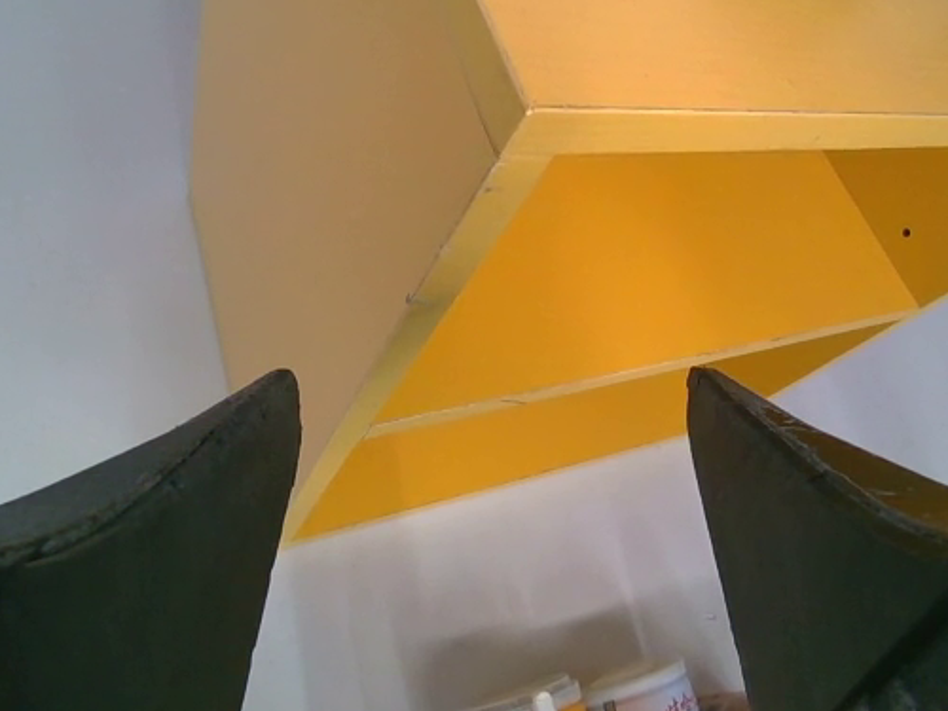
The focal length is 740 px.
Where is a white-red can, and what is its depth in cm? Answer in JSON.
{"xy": [641, 704], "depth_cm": 37.0}
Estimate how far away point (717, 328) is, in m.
0.34
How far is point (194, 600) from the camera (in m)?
0.10
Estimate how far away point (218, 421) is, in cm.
11.4
